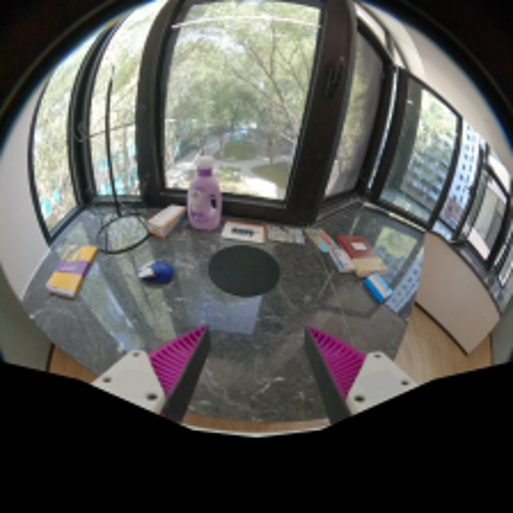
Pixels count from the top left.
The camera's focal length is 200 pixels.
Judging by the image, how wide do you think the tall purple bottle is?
Maybe 11.4 cm.

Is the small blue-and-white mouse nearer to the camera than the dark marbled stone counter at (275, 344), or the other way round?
That's the dark marbled stone counter.

